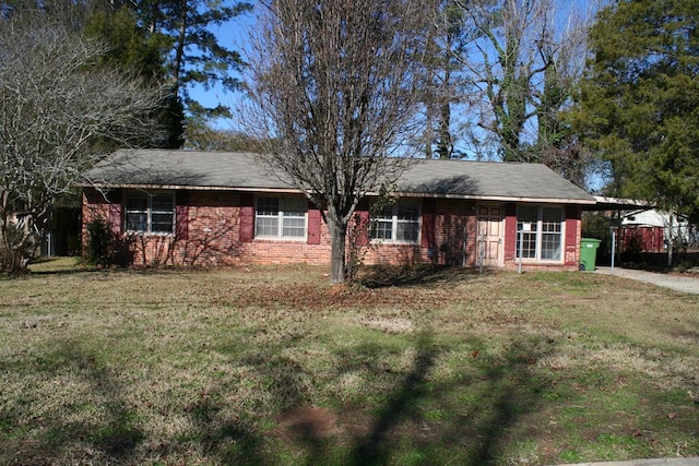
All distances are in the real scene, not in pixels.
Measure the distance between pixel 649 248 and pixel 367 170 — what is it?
94.2ft

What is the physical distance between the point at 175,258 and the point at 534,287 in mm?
10752

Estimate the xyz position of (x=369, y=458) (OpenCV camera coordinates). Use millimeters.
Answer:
(138, 1542, 3752)

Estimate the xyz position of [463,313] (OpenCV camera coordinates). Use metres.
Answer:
(1.95, 1.38, 9.39)

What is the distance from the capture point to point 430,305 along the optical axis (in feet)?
33.6

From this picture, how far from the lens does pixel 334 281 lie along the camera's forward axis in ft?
37.6

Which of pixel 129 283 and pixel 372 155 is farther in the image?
pixel 129 283

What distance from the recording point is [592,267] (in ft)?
60.2

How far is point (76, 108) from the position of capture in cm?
1341

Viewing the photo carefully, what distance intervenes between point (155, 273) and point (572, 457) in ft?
43.0

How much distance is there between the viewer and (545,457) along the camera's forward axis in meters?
3.82

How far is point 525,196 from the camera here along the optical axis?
56.9 feet

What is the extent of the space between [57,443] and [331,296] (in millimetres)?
6998

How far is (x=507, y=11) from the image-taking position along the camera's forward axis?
95.1 feet

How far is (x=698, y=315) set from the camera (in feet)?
31.9

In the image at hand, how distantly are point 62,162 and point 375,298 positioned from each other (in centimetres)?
768

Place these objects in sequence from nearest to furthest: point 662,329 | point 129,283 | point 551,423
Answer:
1. point 551,423
2. point 662,329
3. point 129,283

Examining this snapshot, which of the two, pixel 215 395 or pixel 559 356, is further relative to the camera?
pixel 559 356

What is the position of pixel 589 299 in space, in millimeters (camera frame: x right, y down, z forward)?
(5052, 1404, 11594)

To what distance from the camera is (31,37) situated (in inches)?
592

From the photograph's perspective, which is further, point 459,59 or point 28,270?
point 459,59

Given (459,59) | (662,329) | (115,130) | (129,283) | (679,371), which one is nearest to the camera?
(679,371)

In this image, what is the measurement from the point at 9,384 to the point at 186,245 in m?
12.5
